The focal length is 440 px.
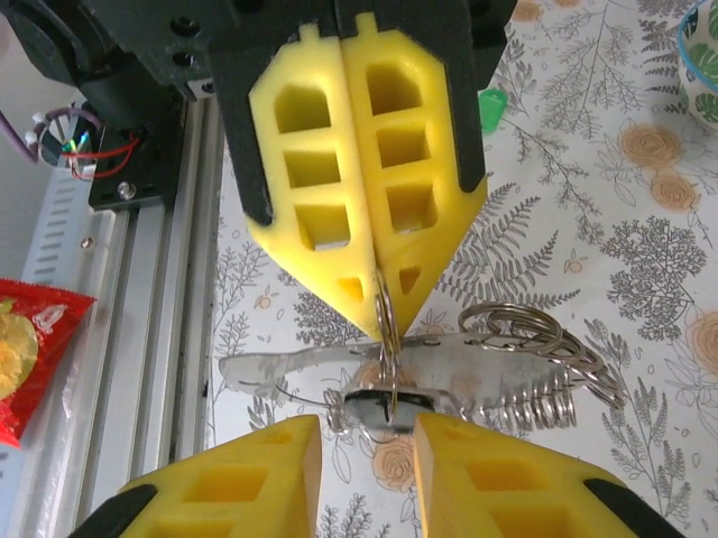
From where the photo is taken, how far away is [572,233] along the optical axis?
288 mm

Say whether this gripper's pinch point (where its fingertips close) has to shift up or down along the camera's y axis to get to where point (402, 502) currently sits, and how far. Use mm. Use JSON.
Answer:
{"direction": "down", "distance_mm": 89}

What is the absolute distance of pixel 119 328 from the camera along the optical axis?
0.303 m

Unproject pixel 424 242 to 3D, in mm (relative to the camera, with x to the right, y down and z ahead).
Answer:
(13, -6, 93)

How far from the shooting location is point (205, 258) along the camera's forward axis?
12.66 inches

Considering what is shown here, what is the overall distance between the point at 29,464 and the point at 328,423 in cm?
18.9

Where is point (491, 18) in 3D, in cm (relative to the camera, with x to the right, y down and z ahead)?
(3.6, -6.9, 11.9)

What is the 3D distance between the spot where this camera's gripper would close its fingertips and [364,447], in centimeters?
16.7

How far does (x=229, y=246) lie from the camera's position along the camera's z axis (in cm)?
32.0

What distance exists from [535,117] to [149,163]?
1.015 ft

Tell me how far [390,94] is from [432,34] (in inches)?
0.55

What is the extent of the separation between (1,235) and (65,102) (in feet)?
0.496

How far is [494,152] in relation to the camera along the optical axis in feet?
1.069

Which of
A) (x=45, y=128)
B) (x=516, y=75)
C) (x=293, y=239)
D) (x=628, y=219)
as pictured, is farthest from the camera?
(x=45, y=128)

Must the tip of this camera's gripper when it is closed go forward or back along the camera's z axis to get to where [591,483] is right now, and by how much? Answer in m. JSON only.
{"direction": "back", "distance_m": 0.031}

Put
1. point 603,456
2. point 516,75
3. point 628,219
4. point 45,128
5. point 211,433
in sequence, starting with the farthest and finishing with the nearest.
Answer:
point 45,128 > point 516,75 > point 628,219 > point 211,433 > point 603,456

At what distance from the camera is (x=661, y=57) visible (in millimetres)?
346

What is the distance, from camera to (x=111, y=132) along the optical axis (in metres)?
0.372

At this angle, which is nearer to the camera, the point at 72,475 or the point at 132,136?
the point at 72,475

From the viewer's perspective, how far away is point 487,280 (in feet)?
0.924

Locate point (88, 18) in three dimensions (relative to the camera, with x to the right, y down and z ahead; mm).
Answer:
(-177, -162, 280)

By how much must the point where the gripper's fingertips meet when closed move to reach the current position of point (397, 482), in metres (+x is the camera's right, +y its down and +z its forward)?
(0.018, 0.081, 0.143)

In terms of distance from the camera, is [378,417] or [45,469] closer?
[378,417]

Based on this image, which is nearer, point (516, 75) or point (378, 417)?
point (378, 417)

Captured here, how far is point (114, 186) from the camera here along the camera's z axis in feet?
1.145

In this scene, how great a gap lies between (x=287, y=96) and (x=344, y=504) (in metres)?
0.220
